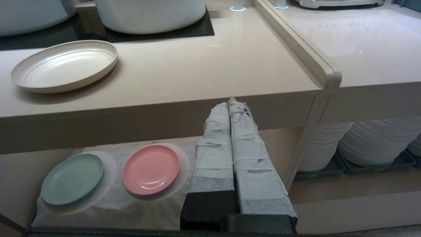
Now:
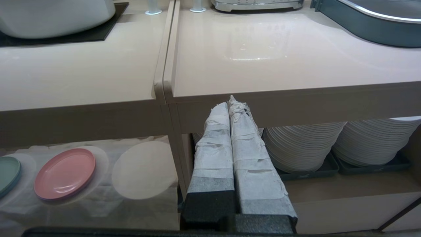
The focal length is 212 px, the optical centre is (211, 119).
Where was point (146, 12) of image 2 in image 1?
[231, 8]
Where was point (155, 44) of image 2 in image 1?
[270, 38]
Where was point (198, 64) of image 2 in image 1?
[331, 56]
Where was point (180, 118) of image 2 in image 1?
[328, 107]
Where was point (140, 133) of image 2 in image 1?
[284, 122]
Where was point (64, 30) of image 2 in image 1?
[172, 25]
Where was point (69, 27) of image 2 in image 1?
[177, 22]
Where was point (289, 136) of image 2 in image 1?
[373, 127]
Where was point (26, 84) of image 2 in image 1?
[175, 76]
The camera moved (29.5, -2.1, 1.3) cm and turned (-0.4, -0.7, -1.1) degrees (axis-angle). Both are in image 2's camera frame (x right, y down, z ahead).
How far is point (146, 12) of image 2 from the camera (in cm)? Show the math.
Same point in image 1: (231, 8)
Lens distortion: small
With the camera's turn undone = (231, 8) rotated by (0.4, 0.7, 1.1) degrees = (236, 6)
Parallax in x = 236 - 146 = 90 px
Pixels from centre = 236 - 211 = 25 px
Depth = (focal length · move right - pixels from centre · move ahead) / parallax = (212 · 29.5 - 25 · 1.3) / 90 = (6254 - 32.5) / 90 = 6221.5 / 90 = 69.1 cm
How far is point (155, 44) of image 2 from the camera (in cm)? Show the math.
Same point in image 1: (270, 38)
Lens distortion: small
With the camera's turn undone = (270, 38) rotated by (0.4, 0.7, 1.1) degrees = (275, 37)
Parallax in x = 275 - 155 = 120 px
Pixels from centre = 275 - 211 = 64 px
Depth = (focal length · move right - pixels from centre · move ahead) / parallax = (212 · 29.5 - 64 · 1.3) / 120 = (6254 - 83.2) / 120 = 6170.8 / 120 = 51.4 cm
